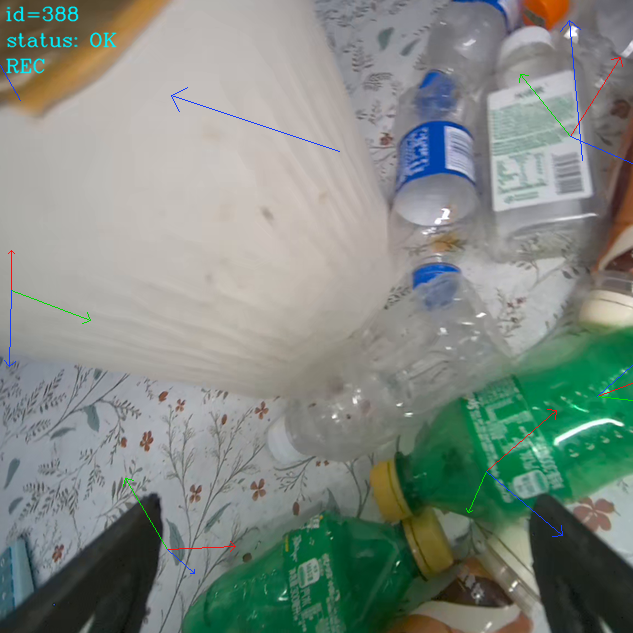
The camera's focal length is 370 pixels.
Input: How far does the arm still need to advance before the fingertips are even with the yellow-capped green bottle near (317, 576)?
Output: 0.06 m
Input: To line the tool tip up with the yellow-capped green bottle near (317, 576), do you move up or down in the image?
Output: down
